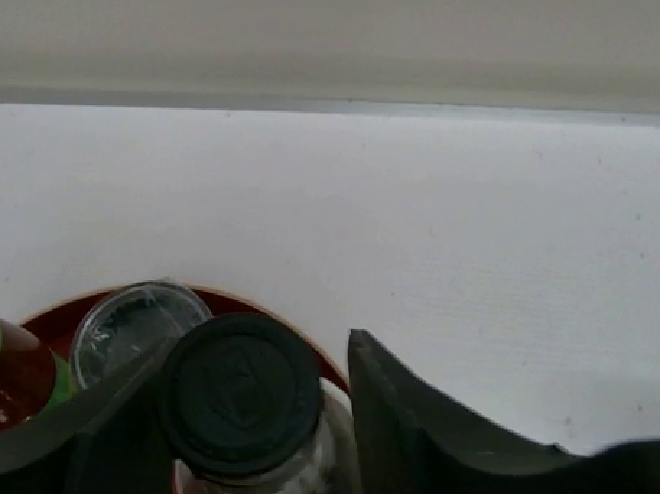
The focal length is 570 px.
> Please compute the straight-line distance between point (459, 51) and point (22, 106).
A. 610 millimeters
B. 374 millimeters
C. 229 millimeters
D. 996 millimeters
B
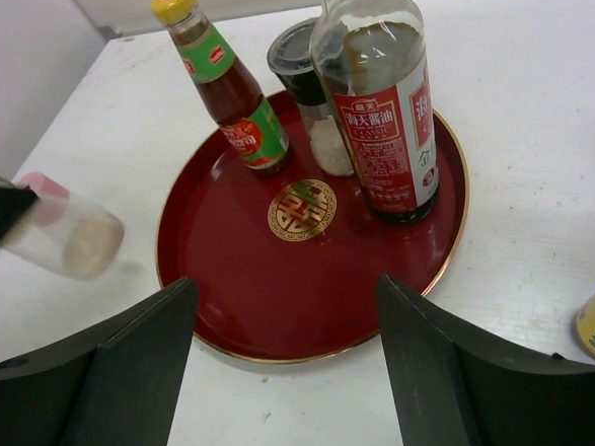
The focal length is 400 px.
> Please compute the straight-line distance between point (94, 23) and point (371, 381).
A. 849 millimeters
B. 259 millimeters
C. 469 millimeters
A
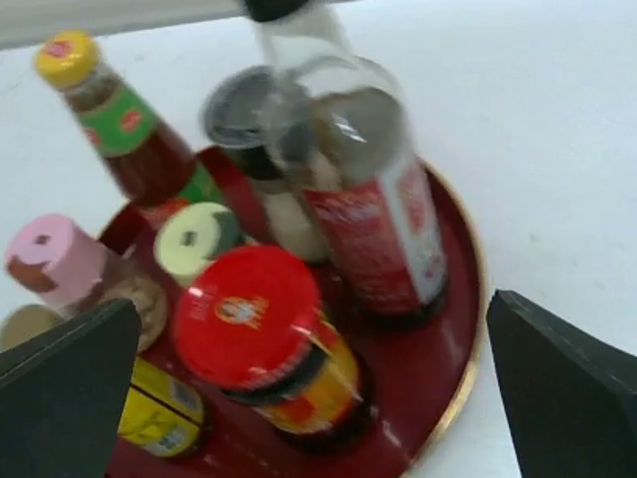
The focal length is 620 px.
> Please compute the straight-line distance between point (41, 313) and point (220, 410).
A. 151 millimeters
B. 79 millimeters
A
